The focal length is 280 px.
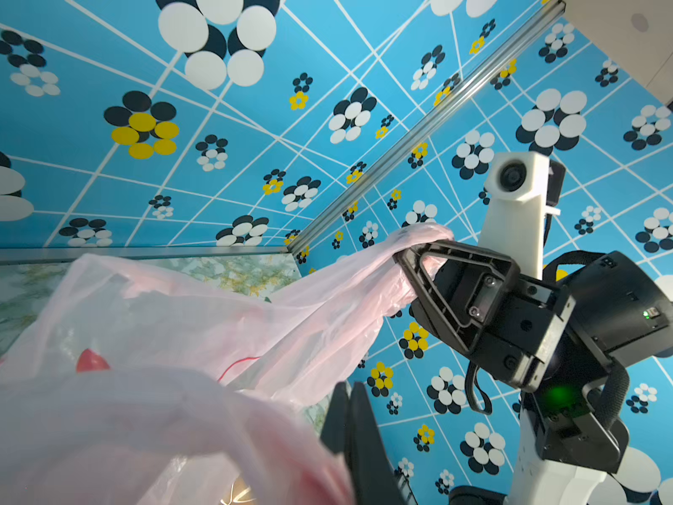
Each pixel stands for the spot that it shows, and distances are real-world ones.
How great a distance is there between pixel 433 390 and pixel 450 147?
2.042 feet

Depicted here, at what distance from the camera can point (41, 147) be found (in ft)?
1.259

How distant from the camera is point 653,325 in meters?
0.207

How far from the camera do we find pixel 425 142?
774 mm

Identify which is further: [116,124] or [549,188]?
[116,124]

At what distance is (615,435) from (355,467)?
0.297 meters

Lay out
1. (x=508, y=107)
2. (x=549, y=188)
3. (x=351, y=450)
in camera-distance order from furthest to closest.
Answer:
(x=508, y=107) → (x=549, y=188) → (x=351, y=450)

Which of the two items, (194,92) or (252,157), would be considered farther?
(252,157)

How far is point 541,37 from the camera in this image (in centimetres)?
61.9

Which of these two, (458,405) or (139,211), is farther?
(458,405)

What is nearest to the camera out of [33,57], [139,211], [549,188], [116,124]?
[549,188]

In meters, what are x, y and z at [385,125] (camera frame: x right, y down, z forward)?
(0.125, -0.303, 0.693)

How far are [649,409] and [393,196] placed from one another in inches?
26.94

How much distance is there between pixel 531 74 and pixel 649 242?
42.3cm

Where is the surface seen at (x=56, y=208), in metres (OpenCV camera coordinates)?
(-0.450, -0.067, 0.469)

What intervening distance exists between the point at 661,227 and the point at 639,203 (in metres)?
0.053

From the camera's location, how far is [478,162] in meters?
0.703

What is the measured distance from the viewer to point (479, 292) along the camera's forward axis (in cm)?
18.9

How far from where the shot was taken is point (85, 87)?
347mm

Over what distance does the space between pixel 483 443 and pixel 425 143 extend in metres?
0.747

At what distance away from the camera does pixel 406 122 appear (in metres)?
0.723

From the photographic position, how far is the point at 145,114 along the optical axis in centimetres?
40.8

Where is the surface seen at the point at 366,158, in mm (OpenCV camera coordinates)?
(89, -253, 782)
